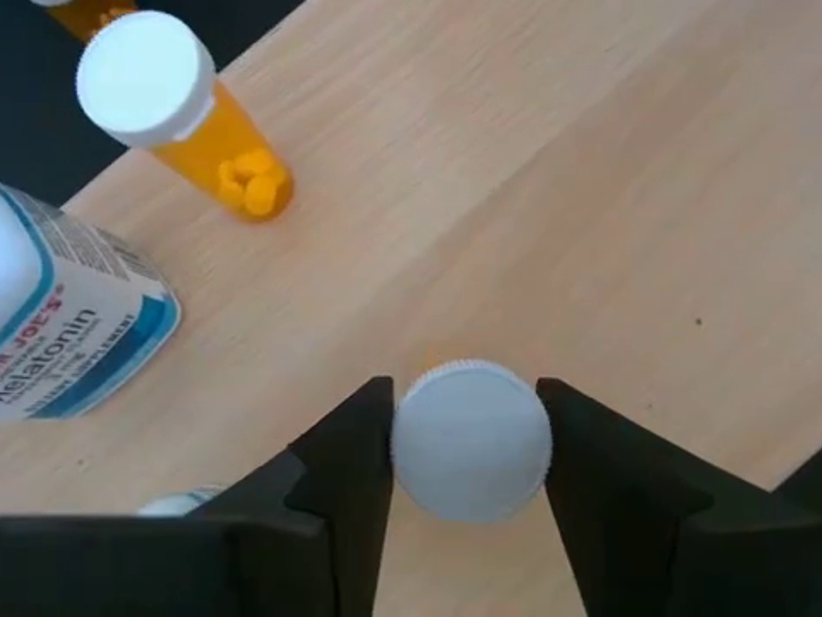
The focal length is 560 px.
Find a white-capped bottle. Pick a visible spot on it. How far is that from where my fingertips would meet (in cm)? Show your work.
Where the fingertips would meet: pixel (468, 410), depth ≈ 11.0 cm
White-capped bottle: pixel (468, 439), depth ≈ 8.8 cm
Ahead = object depth − fingertip depth = 8.8 − 11.0 = -2.2 cm
Right of the fingertips ≈ -0.2 cm
Down from the fingertips ≈ 0.1 cm
Distance = √(ahead² + right² + down²) = √((-2.2)² + (-0.2)² + 0.1²) = 2.2 cm
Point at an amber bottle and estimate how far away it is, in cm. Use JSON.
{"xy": [192, 120], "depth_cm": 11.0}
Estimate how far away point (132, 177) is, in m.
0.173
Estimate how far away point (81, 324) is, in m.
0.125
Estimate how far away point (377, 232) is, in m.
0.160
